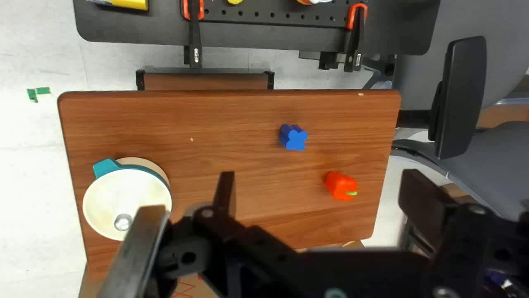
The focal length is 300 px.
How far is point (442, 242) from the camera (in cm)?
9.1
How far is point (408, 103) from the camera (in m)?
0.820
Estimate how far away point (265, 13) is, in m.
0.495
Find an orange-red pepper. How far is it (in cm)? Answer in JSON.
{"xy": [341, 185], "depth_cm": 57.0}
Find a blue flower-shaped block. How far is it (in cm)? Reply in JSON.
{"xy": [293, 137], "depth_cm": 51.6}
